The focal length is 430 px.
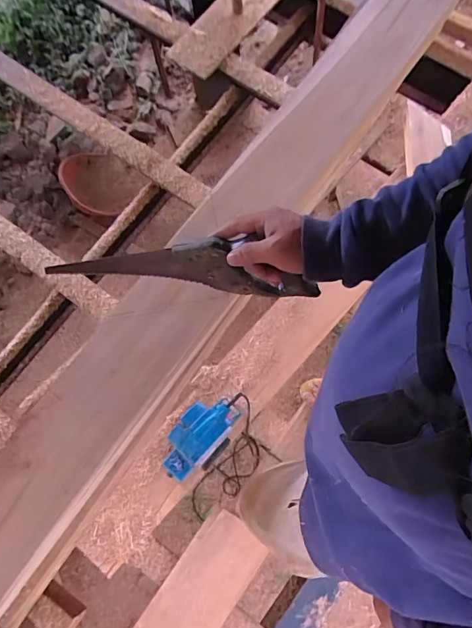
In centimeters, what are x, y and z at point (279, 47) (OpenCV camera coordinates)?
(16.4, -98.1, 169.5)

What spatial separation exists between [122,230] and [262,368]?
28.20 inches

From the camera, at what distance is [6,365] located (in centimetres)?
141.4

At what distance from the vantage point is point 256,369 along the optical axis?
130.5cm

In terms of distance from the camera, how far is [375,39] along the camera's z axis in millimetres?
767

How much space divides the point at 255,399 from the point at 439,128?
41.21 inches

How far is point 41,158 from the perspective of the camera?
241.9 cm

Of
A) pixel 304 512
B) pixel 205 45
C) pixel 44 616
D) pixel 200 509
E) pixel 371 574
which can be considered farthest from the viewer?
pixel 200 509

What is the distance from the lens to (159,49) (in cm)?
254.1

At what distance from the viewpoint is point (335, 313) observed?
4.333ft

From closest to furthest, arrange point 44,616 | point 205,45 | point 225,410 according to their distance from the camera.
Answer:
point 44,616 < point 225,410 < point 205,45

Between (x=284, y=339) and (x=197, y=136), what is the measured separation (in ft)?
2.645

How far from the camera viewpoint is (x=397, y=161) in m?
1.457

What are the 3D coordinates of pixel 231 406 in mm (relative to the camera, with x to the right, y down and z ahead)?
(-12, 272, 1240)

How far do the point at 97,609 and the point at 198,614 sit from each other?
3.437 ft

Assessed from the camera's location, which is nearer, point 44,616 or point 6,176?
point 44,616

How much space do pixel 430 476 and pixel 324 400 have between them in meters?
0.154

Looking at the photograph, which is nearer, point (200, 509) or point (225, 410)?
point (225, 410)

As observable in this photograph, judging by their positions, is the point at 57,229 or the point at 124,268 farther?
the point at 57,229

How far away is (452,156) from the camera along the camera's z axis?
426mm

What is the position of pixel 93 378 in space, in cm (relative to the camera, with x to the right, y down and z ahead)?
(-19.6, 9.1, 59.4)

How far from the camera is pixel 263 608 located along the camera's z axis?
1.820 m

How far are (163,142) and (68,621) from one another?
2.376 metres
